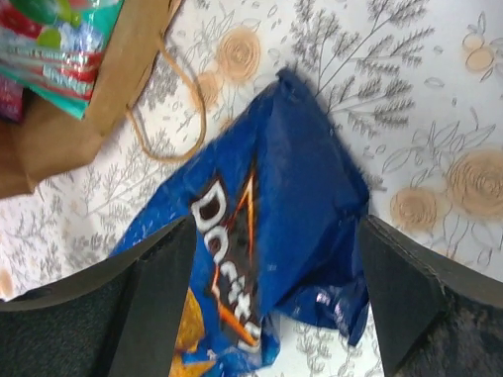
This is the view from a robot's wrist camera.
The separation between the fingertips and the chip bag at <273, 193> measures 3 inches.
